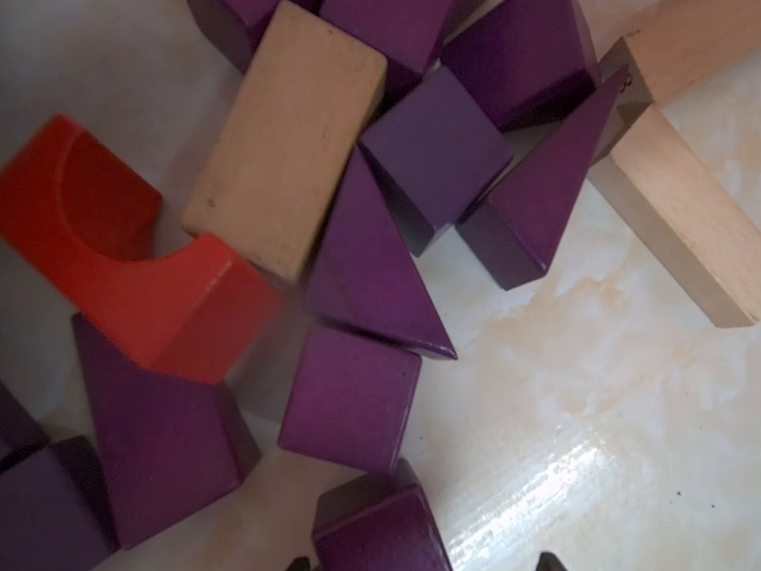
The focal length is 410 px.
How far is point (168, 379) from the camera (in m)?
0.105
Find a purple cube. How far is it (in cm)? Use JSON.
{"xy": [347, 413], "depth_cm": 9.9}
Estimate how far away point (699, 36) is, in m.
0.135
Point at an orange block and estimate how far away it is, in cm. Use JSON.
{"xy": [181, 309], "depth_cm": 8.2}
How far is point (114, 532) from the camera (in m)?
0.105
